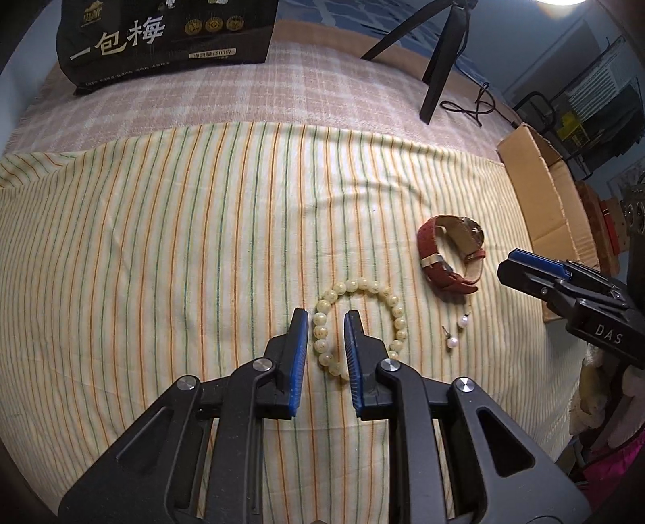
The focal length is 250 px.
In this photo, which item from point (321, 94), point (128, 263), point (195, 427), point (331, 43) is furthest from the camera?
point (331, 43)

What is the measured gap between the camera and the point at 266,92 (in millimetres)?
177

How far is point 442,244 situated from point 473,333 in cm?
7.6

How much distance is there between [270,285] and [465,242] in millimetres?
149

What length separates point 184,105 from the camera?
0.497ft

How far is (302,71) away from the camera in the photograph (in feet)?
0.67

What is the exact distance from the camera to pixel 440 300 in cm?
16.1

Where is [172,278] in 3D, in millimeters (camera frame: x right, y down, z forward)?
(-82, 13, 116)

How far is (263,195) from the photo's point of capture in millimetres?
146

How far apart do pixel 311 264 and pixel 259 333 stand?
49mm

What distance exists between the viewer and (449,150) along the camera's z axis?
21.0cm

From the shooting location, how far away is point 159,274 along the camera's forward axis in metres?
0.11

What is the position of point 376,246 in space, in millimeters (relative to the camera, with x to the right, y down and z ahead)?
(34, -6, 158)

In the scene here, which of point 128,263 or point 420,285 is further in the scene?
point 420,285

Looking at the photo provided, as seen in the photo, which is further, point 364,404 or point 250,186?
point 250,186

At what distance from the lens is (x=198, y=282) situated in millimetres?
120

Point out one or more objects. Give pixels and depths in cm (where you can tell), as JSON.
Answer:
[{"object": "checked blanket", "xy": [282, 97], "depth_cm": 18.0}, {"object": "black bag", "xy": [161, 35]}, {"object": "striped cloth", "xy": [161, 262], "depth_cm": 11.6}, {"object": "bead bracelet", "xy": [398, 312]}, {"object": "watch", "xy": [450, 258]}]

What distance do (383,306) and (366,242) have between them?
41 millimetres
